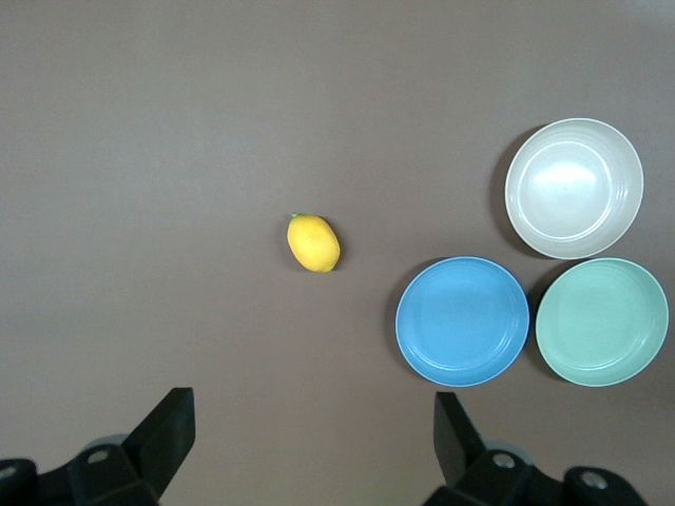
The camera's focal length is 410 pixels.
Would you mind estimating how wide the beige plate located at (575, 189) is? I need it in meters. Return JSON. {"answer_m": 0.197}
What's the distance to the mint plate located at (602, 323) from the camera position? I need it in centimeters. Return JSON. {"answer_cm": 62.3}
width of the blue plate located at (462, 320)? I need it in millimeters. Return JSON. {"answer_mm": 201}
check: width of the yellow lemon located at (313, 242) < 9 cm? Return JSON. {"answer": true}
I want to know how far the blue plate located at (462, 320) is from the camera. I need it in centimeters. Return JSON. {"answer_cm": 62.1}
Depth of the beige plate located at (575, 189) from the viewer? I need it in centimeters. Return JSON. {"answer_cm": 59.2}
